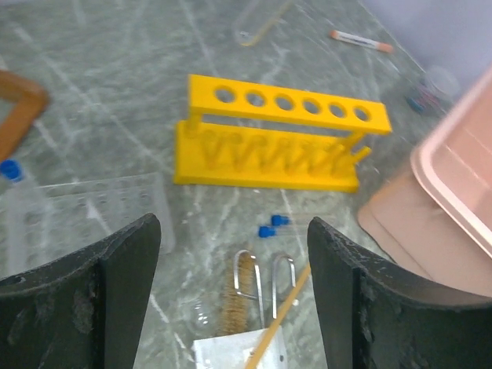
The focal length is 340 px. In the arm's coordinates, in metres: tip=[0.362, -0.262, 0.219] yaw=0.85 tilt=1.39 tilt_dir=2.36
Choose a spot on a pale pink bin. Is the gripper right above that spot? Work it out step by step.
Pale pink bin: pixel (473, 216)
Where the gripper would land: (177, 299)
Offset right in the picture ≈ 0.229 m
Offset up in the picture ≈ 0.057 m
Picture right, in the arm's axes = (cos(yaw), sin(yaw)) = (cos(0.85), sin(0.85)) = (0.660, 0.751)
Picture up, in the arm's axes = (-sin(yaw), cos(yaw)) = (-0.751, 0.660)
Move = offset right * picture right + offset up * picture up = 0.229 * (0.660, 0.751) + 0.057 * (-0.751, 0.660) = (0.108, 0.210) m
Goal = tip + move = (0.362, -0.262) + (0.108, 0.210) = (0.470, -0.052) m
Length of the move = sqrt(0.108^2 + 0.210^2) = 0.236 m
Lined up (within 0.02 m)? 0.236 >= 0.02, so no
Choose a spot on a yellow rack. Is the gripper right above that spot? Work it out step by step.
Yellow rack: pixel (227, 155)
Where the gripper would land: (177, 299)
Offset right in the picture ≈ 0.039 m
Offset up in the picture ≈ 0.161 m
Picture right, in the arm's axes = (cos(yaw), sin(yaw)) = (cos(0.85), sin(0.85)) = (0.660, 0.751)
Picture up, in the arm's axes = (-sin(yaw), cos(yaw)) = (-0.751, 0.660)
Move = offset right * picture right + offset up * picture up = 0.039 * (0.660, 0.751) + 0.161 * (-0.751, 0.660) = (-0.095, 0.136) m
Goal = tip + move = (0.362, -0.262) + (-0.095, 0.136) = (0.267, -0.126) m
Length of the move = sqrt((-0.095)^2 + 0.136^2) = 0.166 m
Lined up (within 0.02 m)? 0.166 >= 0.02, so no
